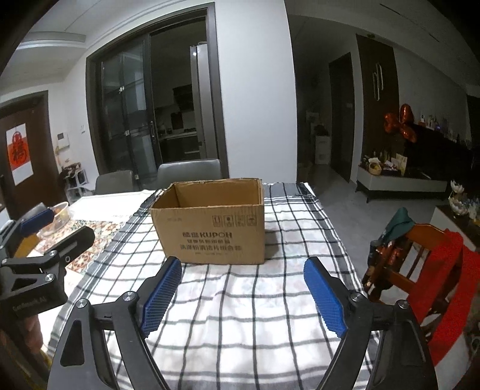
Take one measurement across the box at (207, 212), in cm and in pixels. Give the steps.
Actual span: about 20.5 cm
Edge pixels: (207, 180), (207, 263)
Apparent span = 263 - 180 = 83 px
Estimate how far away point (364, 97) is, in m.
1.69
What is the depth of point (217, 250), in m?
0.38
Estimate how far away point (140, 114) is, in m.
1.47
